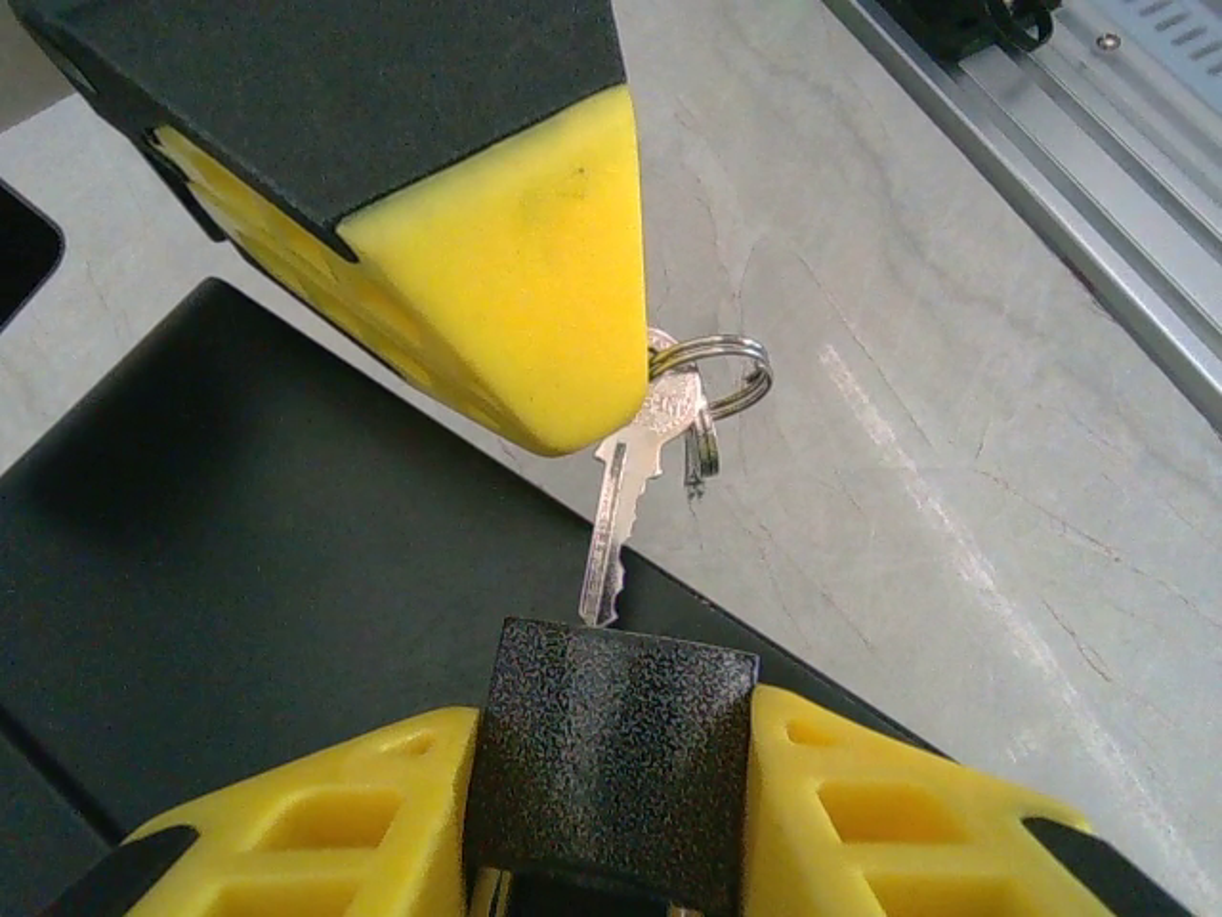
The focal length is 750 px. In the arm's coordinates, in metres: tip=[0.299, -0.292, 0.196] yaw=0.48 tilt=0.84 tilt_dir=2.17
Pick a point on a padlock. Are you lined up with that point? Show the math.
Padlock: at (611, 755)
Going straight down, the gripper lands at: (606, 744)
Error right in the image ≈ 0.002 m
Error up in the image ≈ -0.002 m
Image right, in the arm's axes = (cos(yaw), sin(yaw)) = (cos(0.48), sin(0.48)) = (0.887, 0.462)
Image up, in the arm's axes = (-sin(yaw), cos(yaw)) = (-0.462, 0.887)
Move = error right × image right + error up × image up = 0.002 × (0.887, 0.462) + (-0.002) × (-0.462, 0.887) = (0.003, -0.001) m
New position = tip + move = (0.299, -0.292) + (0.003, -0.001) = (0.302, -0.293) m
Distance to move = √(0.003² + (-0.001)²) = 0.003 m
Lined up (within 0.02 m)? 0.003 < 0.02, so yes
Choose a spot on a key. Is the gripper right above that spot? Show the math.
Key: at (625, 497)
Going straight down, the gripper lands at: (606, 744)
Error right in the image ≈ 0.003 m
Error up in the image ≈ 0.032 m
Image right, in the arm's axes = (cos(yaw), sin(yaw)) = (cos(0.48), sin(0.48)) = (0.887, 0.462)
Image up, in the arm's axes = (-sin(yaw), cos(yaw)) = (-0.462, 0.887)
Move = error right × image right + error up × image up = 0.003 × (0.887, 0.462) + 0.032 × (-0.462, 0.887) = (-0.012, 0.030) m
New position = tip + move = (0.299, -0.292) + (-0.012, 0.030) = (0.287, -0.262) m
Distance to move = √((-0.012)² + 0.030²) = 0.032 m
Lined up (within 0.02 m)? 0.032 ≥ 0.02, so no
